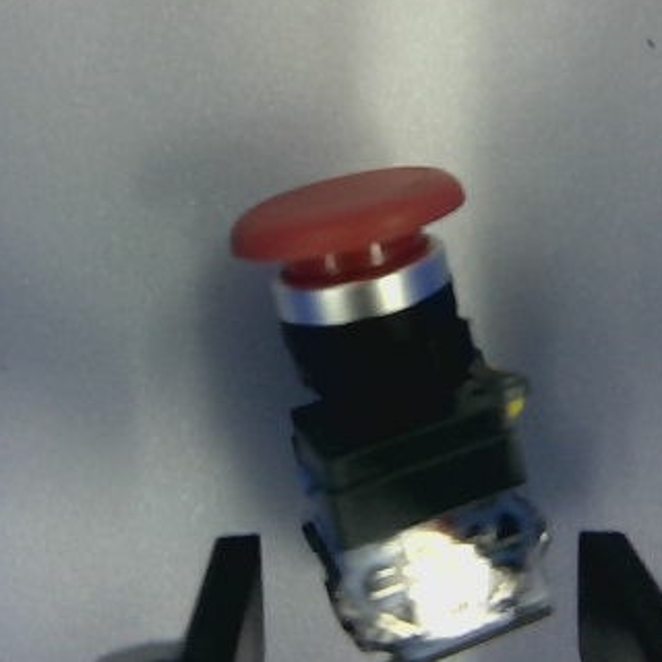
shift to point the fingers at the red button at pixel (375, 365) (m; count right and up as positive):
-0.007, +0.037
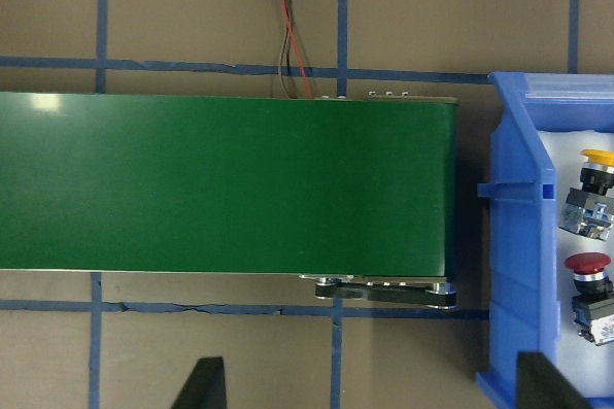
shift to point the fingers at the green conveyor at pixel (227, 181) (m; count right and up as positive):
-0.101, +0.038
